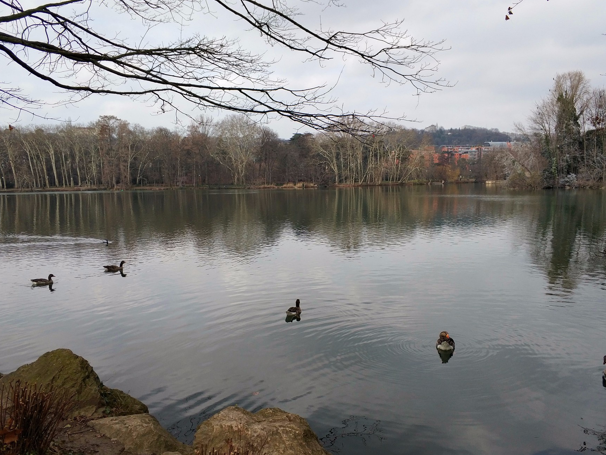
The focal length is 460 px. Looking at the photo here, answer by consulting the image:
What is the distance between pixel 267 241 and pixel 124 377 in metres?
14.6

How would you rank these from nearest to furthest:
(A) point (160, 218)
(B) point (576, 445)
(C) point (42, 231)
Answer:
(B) point (576, 445)
(C) point (42, 231)
(A) point (160, 218)

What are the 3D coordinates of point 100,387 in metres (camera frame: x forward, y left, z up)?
(5.78, 2.53, -2.00)

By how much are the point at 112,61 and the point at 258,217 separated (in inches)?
1126

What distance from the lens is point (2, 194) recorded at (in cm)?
6880

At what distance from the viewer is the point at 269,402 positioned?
694cm

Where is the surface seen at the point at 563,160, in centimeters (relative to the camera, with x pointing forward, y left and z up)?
(5888, -3386, 867)

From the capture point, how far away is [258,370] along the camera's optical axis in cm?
814

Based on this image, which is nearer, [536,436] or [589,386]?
[536,436]

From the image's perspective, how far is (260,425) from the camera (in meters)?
4.81

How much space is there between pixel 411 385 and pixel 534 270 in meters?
9.95

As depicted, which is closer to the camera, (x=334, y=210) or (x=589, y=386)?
(x=589, y=386)

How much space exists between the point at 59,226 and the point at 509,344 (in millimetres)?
28308

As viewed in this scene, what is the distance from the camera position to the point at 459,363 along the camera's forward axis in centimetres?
810

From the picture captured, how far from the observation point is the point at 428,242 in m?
21.1

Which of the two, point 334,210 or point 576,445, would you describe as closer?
point 576,445

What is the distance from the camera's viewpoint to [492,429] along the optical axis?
606 centimetres

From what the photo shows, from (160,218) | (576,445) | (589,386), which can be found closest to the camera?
(576,445)

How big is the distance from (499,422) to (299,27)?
5.65 m

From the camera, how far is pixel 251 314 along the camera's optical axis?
445 inches

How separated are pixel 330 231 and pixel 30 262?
47.1 feet

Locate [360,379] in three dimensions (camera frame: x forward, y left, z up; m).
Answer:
(7.59, -0.97, -2.54)

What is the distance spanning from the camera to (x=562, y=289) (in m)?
12.8
